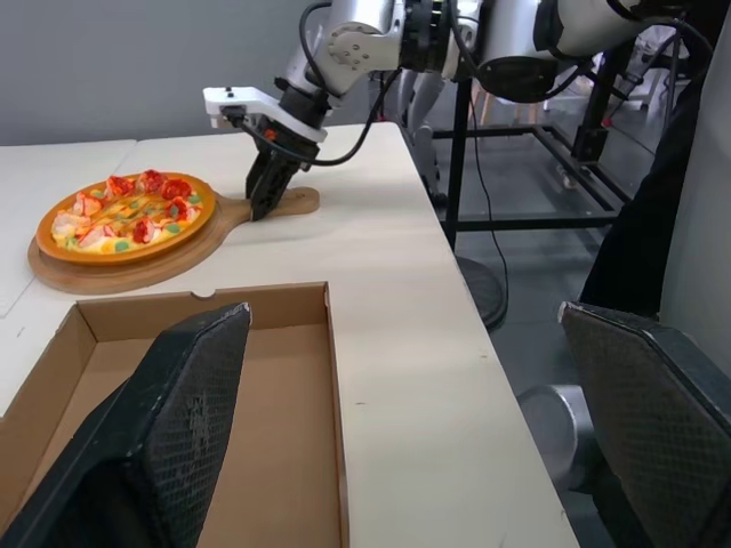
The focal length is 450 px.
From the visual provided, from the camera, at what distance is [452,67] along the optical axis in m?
0.388

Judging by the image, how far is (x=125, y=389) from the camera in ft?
0.208

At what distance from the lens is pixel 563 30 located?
1.056 feet

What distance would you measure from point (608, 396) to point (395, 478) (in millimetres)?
206

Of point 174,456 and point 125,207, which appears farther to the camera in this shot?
point 125,207

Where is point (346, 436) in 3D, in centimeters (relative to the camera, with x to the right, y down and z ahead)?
(-1.3, 10.1, 28.2)

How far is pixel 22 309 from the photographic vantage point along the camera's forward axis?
384mm

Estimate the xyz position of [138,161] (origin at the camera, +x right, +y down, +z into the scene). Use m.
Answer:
(-0.315, -0.156, 0.620)

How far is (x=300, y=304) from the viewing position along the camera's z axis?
346 millimetres

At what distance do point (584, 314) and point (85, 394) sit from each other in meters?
0.331

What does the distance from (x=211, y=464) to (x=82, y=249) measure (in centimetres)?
41.2

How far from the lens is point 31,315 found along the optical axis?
1.237 feet

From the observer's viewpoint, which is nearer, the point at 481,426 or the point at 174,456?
the point at 174,456

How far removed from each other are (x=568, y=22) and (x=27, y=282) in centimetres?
50.0

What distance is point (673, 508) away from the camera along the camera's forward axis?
2.61 inches

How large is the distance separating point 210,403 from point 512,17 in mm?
373

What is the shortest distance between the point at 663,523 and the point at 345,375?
26.1 cm

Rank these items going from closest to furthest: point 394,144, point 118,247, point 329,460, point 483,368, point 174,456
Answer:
point 174,456 → point 329,460 → point 483,368 → point 118,247 → point 394,144

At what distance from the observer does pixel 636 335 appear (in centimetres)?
7.5

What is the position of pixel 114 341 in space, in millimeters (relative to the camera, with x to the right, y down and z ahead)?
(-197, 53, 350)

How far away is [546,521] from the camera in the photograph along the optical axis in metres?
0.243

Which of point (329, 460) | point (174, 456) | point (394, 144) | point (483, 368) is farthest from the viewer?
point (394, 144)

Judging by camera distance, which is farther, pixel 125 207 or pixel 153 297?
pixel 125 207
